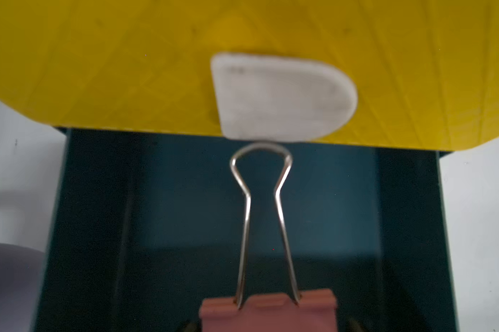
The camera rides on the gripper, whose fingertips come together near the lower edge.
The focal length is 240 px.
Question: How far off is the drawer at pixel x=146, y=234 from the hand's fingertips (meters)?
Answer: approx 0.107 meters

